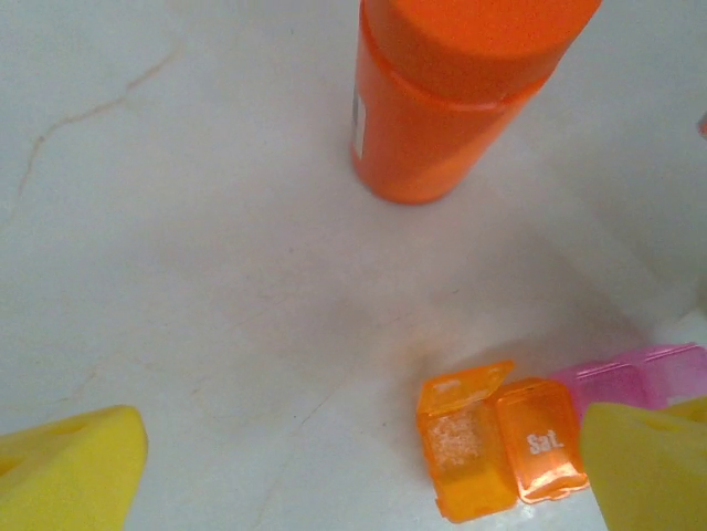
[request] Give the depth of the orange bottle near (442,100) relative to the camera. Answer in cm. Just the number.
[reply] 10.2
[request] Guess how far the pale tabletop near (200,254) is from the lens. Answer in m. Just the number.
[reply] 0.184
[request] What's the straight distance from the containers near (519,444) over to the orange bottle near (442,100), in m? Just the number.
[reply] 0.124
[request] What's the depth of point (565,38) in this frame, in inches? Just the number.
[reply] 3.4
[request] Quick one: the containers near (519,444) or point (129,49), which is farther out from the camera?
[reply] point (129,49)
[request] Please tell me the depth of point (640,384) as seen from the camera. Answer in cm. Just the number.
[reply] 16.5
